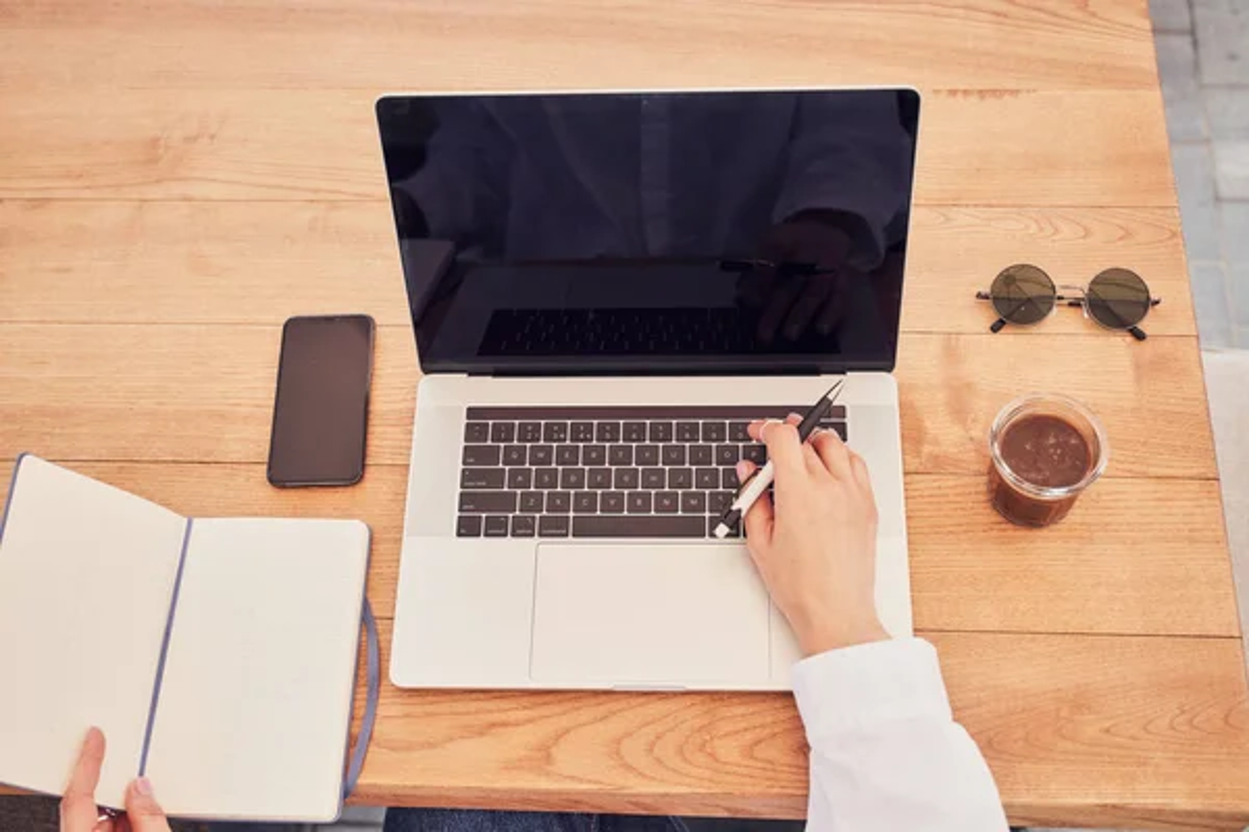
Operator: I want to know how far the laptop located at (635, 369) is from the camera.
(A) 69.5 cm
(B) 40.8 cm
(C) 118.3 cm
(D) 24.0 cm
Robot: (C) 118.3 cm
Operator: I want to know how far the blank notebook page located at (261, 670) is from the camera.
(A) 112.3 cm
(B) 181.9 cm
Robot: (A) 112.3 cm
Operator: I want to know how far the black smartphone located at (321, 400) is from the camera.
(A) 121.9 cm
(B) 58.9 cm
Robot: (A) 121.9 cm
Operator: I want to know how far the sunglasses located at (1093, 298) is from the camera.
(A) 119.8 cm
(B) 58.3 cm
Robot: (A) 119.8 cm
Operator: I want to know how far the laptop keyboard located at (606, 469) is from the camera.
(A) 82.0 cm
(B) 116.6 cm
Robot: (B) 116.6 cm
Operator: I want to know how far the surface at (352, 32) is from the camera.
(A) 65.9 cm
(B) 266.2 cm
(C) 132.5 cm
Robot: (C) 132.5 cm
